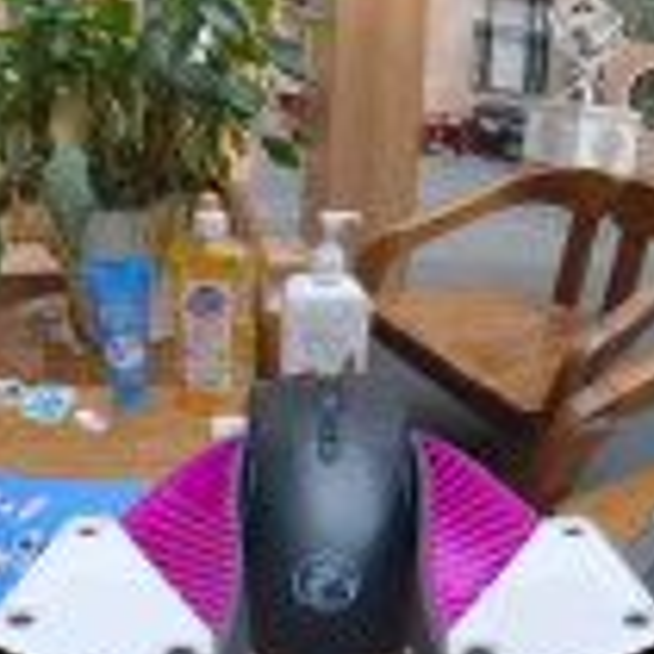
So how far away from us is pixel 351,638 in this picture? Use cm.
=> I'd say 12.4 centimetres.
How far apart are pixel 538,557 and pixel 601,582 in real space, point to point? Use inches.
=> That's roughly 0.6 inches.
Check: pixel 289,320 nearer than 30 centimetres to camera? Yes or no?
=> No.
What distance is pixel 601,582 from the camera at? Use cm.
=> Approximately 8.9 centimetres.
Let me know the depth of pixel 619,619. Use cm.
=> Roughly 7.7 centimetres from the viewpoint.
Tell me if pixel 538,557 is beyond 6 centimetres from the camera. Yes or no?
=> Yes.
